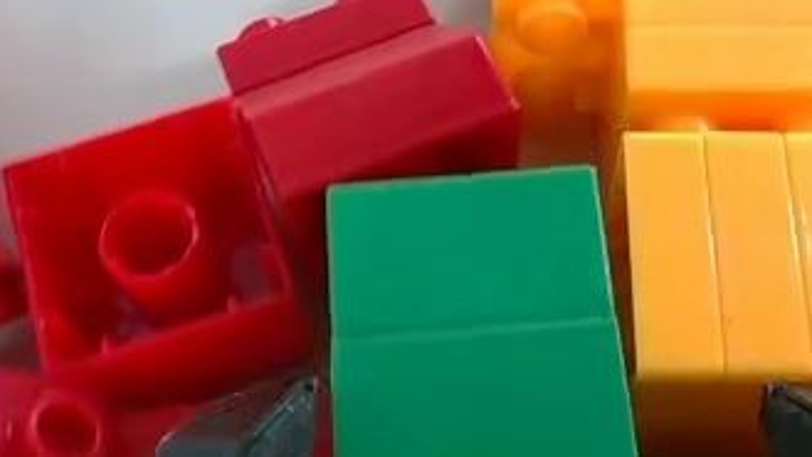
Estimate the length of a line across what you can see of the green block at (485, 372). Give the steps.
Physical span ≈ 3.0 cm
Endpoints: (333, 388), (622, 358)
Span in pixels = √((622 − 333)² + (388 − 358)²) = 291 px
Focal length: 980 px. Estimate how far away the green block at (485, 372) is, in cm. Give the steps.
Distance from the camera = focal length × physical span ÷ span in pixels = 980 × 3.0 ÷ 291 = 10.1 cm
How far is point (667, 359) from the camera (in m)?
0.102
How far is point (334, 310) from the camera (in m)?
0.104
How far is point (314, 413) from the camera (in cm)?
10.2
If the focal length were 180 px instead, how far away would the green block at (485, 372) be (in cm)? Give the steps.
Distance from the camera = focal length × physical span ÷ span in pixels = 180 × 3.0 ÷ 291 = 1.9 cm
